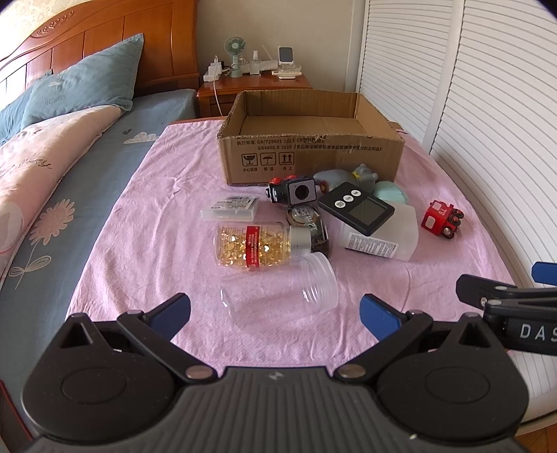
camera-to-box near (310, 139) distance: 31.2 centimeters
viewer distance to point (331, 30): 104.2 centimeters
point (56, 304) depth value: 30.6 centimeters
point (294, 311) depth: 23.4 centimeters
